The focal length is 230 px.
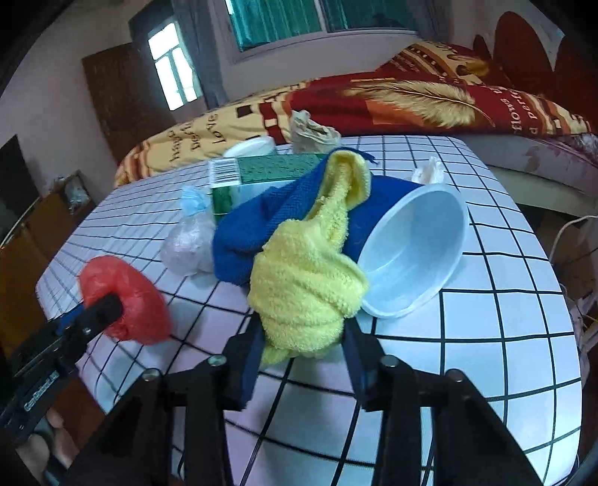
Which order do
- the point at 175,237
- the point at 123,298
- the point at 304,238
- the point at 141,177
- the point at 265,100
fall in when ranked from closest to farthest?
the point at 304,238
the point at 123,298
the point at 175,237
the point at 265,100
the point at 141,177

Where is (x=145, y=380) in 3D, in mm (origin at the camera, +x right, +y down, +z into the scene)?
(-56, 44, 59)

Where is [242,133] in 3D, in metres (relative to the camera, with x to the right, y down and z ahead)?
(-0.143, -0.304, 0.488)

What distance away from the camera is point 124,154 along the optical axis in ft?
5.360

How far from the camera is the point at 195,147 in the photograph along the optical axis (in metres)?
0.545

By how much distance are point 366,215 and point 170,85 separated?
305.0 cm

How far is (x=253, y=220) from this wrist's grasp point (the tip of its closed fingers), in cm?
6.6

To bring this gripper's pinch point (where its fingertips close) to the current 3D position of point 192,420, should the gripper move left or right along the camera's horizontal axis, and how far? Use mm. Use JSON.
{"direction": "left", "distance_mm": 32}

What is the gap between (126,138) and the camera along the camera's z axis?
5.217ft

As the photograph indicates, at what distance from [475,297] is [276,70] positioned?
2.096 metres

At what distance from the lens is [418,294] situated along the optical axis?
141 mm

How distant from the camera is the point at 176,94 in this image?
74.70 inches

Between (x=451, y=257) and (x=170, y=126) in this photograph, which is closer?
(x=451, y=257)

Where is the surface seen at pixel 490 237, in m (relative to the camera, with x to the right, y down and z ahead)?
(0.171, -0.019, 0.154)

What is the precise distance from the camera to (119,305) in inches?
4.54

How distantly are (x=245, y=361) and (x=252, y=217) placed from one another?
3.29 inches

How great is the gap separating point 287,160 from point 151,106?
2790 millimetres

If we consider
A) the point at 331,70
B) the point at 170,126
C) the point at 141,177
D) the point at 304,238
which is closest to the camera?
the point at 304,238

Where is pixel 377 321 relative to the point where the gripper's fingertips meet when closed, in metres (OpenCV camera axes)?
(0.047, 0.004, 0.007)

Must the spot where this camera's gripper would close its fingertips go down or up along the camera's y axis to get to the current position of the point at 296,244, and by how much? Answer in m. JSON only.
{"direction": "up", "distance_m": 0.042}

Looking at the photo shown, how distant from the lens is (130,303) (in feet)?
0.392

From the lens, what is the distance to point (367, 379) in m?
0.071

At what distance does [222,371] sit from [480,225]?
22.9 centimetres

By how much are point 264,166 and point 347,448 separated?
18.3cm

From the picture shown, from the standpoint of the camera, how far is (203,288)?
196 millimetres

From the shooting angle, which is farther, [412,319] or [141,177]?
[141,177]

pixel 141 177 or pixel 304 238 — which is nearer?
pixel 304 238
